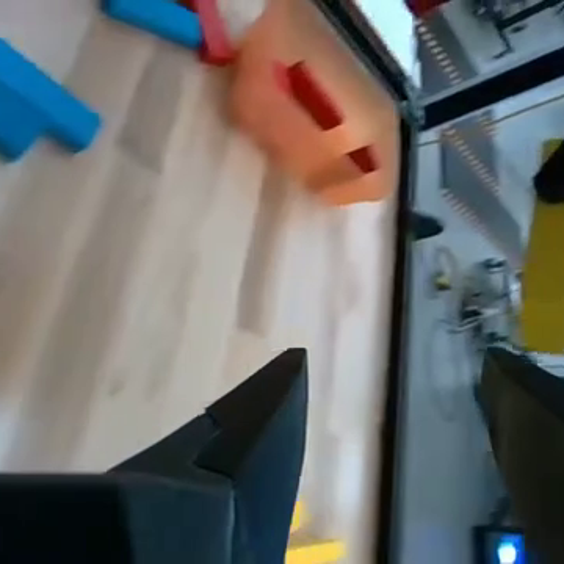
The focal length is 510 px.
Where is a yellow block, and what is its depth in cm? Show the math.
Position in the image: (553, 257)
Edges: (544, 351), (558, 204)
Size in the image = √((558 - 544)² + (351 - 204)²) = 148 px
True size ≈ 4.7 cm
Distance from the camera = focal length × true size / size in the image = 510 × 4.7 / 148 = 16.2 cm
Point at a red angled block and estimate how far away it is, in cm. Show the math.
Position in the image: (310, 94)
Edges: (290, 68), (335, 127)
Size in the image = √((335 - 290)² + (127 - 68)²) = 74 px
True size ≈ 7.5 cm
Distance from the camera = focal length × true size / size in the image = 510 × 7.5 / 74 = 51.7 cm
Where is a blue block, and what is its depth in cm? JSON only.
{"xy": [74, 119], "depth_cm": 30.9}
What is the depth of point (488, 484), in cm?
284.4
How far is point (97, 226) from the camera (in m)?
0.326
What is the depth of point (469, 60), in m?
3.978
